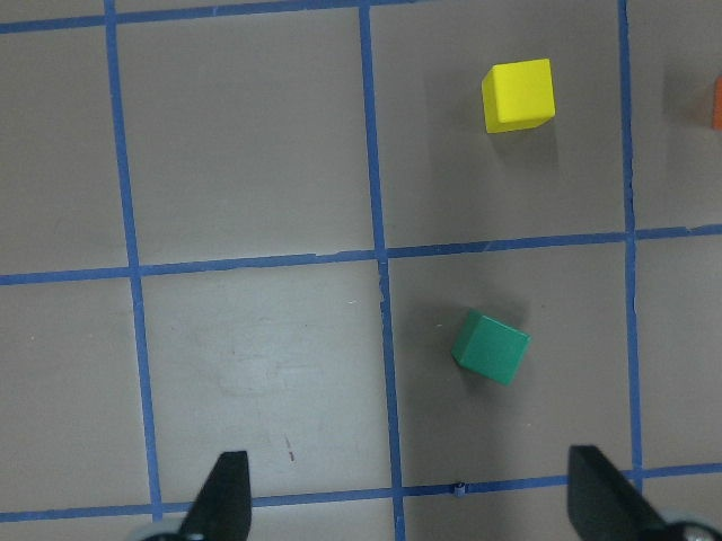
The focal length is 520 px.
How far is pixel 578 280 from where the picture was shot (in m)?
0.506

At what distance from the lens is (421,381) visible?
0.512 m

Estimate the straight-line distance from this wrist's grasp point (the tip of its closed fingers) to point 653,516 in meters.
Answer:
0.070

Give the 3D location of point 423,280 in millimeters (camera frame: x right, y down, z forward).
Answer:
(58, 7, 506)

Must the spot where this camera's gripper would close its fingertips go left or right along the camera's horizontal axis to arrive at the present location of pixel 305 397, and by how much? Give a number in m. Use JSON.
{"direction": "left", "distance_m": 0.070}

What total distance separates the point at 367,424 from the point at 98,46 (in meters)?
0.442

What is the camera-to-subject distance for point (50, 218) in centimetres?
50.1

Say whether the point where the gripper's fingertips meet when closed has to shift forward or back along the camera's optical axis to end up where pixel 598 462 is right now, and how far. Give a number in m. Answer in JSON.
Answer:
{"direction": "back", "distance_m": 0.028}

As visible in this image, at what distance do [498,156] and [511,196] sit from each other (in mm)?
41

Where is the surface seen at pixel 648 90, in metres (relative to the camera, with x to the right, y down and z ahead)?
(0.269, -0.173, 0.495)

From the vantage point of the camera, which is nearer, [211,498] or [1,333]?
[211,498]

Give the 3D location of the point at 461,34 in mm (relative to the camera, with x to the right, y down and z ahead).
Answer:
(92, -224, 491)

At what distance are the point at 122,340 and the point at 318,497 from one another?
247 millimetres

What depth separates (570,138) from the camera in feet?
1.632

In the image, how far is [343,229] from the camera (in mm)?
503

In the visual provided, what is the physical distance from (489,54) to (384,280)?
23.5 cm

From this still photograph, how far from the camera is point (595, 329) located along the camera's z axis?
0.509 m

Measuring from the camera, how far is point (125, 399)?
0.513m

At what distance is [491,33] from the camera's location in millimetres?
491

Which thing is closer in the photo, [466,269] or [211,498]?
[211,498]

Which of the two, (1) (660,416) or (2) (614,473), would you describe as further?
(1) (660,416)

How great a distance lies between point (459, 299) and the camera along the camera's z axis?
1.664ft

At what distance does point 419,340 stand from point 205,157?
27.0 centimetres

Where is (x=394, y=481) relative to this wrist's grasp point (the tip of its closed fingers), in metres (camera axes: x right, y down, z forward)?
(0.018, 0.150, 0.359)

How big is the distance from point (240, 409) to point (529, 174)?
0.361m
